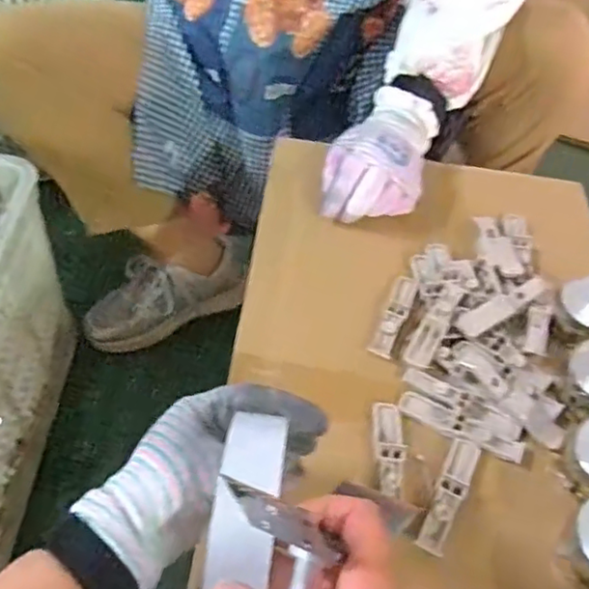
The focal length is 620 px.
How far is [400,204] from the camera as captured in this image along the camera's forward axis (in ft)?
2.102

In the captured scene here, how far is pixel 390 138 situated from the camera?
2.121 ft

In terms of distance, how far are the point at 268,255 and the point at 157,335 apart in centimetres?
37.8

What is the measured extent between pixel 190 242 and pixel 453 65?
436mm

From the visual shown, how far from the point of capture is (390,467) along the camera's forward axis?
46.4 cm

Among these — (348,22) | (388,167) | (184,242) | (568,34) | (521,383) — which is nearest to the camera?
(521,383)

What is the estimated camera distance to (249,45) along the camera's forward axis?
2.548 feet

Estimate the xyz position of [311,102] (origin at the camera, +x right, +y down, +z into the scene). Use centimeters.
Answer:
(2.3, -26.4, 85.7)

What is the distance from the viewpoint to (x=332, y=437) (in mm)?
487

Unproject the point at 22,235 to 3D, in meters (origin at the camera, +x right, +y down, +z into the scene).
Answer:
(-0.304, -0.067, 0.697)

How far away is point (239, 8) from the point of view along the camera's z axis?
0.778m

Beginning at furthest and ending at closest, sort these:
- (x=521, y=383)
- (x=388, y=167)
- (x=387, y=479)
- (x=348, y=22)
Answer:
(x=348, y=22) → (x=388, y=167) → (x=521, y=383) → (x=387, y=479)

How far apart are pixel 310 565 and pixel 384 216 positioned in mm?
425

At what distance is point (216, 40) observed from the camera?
805 millimetres

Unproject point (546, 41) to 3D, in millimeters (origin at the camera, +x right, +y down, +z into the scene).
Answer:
(290, -292, 717)

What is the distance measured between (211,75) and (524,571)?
2.230 ft

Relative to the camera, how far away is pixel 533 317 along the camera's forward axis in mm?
566

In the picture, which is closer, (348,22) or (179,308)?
(348,22)

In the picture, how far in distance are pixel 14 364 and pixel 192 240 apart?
0.304 m

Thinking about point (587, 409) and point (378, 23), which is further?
point (378, 23)

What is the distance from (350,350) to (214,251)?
422 millimetres

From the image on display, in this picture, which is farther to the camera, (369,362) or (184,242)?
(184,242)

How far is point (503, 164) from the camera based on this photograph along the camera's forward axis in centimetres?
79.9
